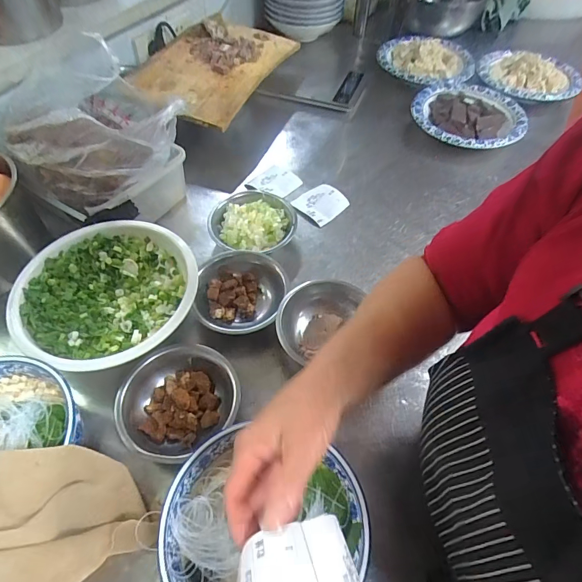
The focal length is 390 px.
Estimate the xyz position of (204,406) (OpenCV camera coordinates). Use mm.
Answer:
(-100, 134, 454)

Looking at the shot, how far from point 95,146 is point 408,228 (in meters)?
0.484

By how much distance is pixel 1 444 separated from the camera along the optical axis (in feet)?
1.212

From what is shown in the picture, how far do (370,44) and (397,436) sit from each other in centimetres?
109.4

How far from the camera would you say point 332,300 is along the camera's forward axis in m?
0.523

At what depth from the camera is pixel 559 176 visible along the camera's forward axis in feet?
0.773

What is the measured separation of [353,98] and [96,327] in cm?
69.3

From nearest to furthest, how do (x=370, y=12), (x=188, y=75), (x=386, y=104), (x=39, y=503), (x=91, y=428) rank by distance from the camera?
(x=39, y=503) < (x=91, y=428) < (x=188, y=75) < (x=386, y=104) < (x=370, y=12)

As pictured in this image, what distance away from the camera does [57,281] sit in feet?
1.632

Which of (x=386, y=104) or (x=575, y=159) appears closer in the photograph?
(x=575, y=159)

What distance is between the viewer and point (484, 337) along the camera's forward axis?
0.811ft

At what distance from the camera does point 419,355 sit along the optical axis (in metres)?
0.376

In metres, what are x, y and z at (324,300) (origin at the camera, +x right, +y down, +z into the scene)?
(0.045, 0.012, 0.523)

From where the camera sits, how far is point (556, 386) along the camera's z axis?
0.669 ft

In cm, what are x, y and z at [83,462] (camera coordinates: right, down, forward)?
(-19.3, 15.9, 36.4)

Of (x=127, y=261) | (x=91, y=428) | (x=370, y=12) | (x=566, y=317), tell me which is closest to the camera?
(x=566, y=317)

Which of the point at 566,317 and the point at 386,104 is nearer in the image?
the point at 566,317

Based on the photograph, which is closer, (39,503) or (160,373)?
(39,503)

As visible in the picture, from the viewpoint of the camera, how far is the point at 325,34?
41.24 inches

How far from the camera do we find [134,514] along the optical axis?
389 millimetres

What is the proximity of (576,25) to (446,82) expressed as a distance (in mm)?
664

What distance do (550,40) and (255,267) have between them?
1.195 meters

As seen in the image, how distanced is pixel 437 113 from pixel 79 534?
859 millimetres
